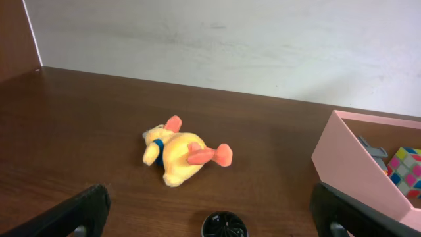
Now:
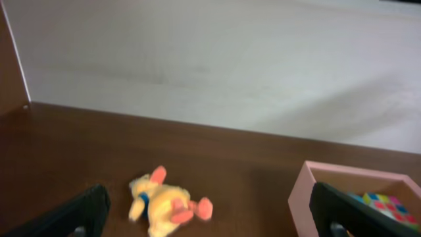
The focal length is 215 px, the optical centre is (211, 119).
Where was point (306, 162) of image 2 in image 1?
[336, 112]
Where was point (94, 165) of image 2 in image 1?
[106, 120]
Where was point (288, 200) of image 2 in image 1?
[311, 156]
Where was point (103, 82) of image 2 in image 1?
[114, 44]
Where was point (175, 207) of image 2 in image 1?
[192, 150]
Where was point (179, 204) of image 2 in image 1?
[197, 147]
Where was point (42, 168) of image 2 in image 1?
[54, 121]
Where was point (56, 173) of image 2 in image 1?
[68, 126]
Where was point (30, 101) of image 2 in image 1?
[42, 65]
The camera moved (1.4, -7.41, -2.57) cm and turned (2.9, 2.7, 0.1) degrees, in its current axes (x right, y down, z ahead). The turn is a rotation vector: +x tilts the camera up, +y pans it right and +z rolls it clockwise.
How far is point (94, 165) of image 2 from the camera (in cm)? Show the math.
Match in image 1: (106, 120)
Lens distortion: small
Corrected for the turn = (106, 120) rotated by (-2.9, -2.7, -0.1) degrees = (93, 131)
Shift in y = 131 - 165 = -34 px
Pixels from centre = 131 - 119 = 12 px
Depth = (focal length × move down - pixels from centre × move ahead) / shift = (215 × (-7.41) - 12 × (-2.57)) / (-34) = (-1593.15 - (-30.84)) / (-34) = -1562.31 / (-34) = 46.0 cm
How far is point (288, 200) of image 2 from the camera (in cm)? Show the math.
Match in image 1: (311, 156)
Lens distortion: small
Corrected for the turn = (311, 156) rotated by (-2.9, -2.7, -0.1) degrees = (300, 166)
Shift in y = 166 - 200 = -34 px
Pixels from centre = 166 - 119 = 47 px
Depth = (focal length × move down - pixels from centre × move ahead) / shift = (215 × (-7.41) - 47 × (-2.57)) / (-34) = (-1593.15 - (-120.79)) / (-34) = -1472.36 / (-34) = 43.3 cm
